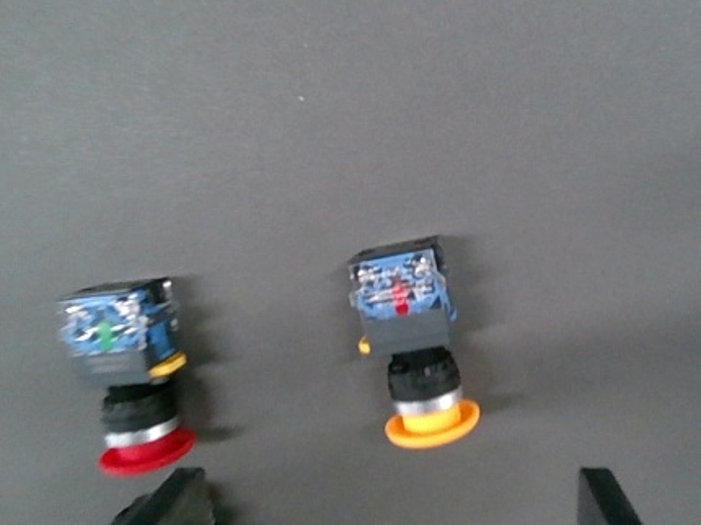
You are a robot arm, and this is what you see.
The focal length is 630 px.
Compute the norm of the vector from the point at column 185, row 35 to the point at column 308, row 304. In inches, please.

Just about 4.8 inches.

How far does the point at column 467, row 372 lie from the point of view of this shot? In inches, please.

Around 10.7 inches.

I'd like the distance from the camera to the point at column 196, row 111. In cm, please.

26.9 centimeters or so.

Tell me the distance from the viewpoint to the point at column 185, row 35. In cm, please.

Roughly 26.3 centimeters from the viewpoint.

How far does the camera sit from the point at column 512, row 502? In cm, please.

I'd estimate 28.2 centimeters.

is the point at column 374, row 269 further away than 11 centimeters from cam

Yes

